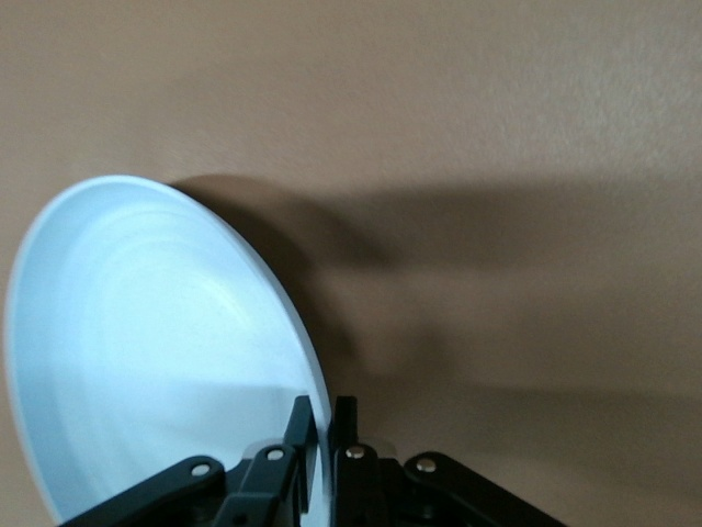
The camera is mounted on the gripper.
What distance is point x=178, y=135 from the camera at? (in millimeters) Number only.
182
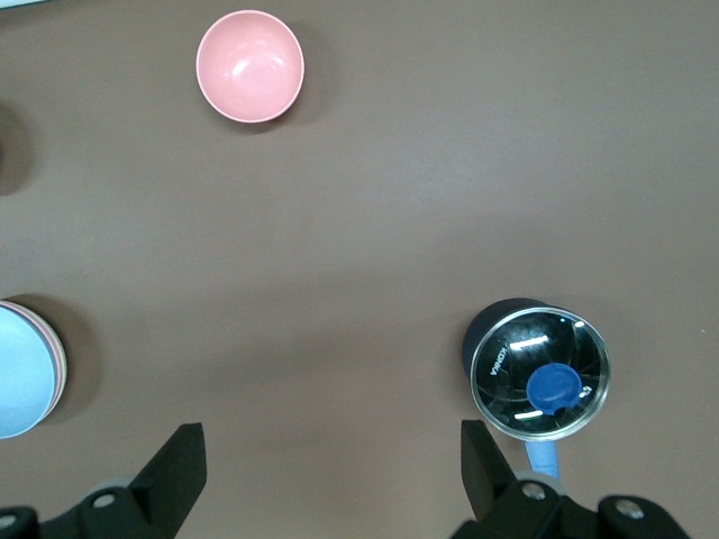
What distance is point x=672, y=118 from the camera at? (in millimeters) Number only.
569
